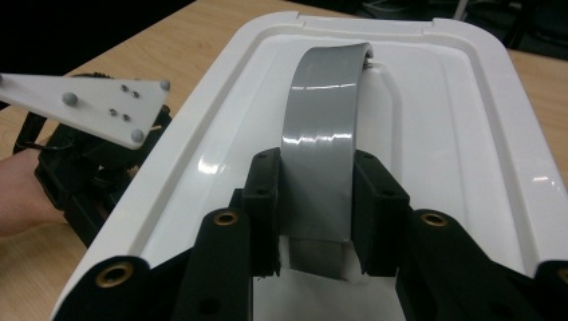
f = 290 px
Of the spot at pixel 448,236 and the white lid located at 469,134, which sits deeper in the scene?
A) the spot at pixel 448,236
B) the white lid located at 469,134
B) the white lid located at 469,134

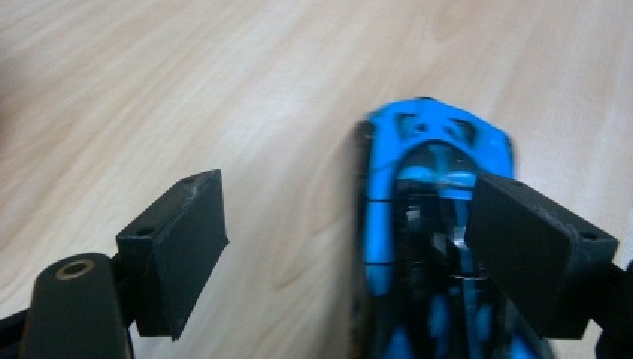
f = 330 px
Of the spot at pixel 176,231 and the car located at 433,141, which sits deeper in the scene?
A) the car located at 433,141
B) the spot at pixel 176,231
A) the car located at 433,141

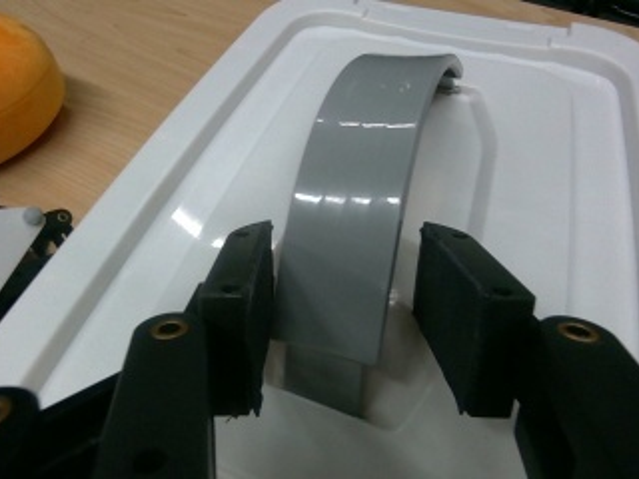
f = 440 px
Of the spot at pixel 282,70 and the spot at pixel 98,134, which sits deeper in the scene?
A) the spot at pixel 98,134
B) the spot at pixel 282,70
A) the spot at pixel 98,134

